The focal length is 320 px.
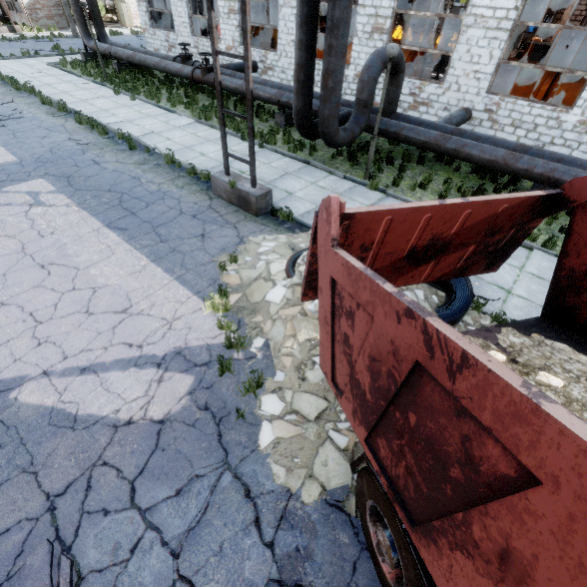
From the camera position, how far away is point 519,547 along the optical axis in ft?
3.77

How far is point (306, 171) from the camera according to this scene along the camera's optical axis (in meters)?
10.5

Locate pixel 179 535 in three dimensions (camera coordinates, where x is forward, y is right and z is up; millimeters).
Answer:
(3469, -1225, -2600)

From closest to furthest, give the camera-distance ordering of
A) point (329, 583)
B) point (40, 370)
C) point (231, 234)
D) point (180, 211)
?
point (329, 583) < point (40, 370) < point (231, 234) < point (180, 211)

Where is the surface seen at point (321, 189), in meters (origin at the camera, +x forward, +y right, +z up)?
(9.58, 0.87, 3.14)

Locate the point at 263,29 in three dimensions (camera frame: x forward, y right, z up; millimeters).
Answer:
(20940, -1984, 17397)

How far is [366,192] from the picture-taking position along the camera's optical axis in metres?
9.57

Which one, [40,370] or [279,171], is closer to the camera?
[40,370]

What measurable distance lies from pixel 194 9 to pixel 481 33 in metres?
17.8

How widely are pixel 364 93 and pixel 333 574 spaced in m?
11.2

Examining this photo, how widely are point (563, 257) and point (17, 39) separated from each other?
4067 centimetres

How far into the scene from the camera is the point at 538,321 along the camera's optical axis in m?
4.00

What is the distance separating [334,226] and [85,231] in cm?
722

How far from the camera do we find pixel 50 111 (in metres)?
13.5

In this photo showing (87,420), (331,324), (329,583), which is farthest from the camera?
(87,420)

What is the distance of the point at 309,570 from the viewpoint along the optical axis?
10.8 ft

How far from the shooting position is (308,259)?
11.3 ft

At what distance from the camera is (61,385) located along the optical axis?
4.70 meters

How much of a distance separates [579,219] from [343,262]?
307 cm

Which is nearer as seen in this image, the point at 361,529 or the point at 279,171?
the point at 361,529

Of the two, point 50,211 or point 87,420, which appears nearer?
point 87,420

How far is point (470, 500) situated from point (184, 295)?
5565 mm

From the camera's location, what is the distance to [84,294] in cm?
603
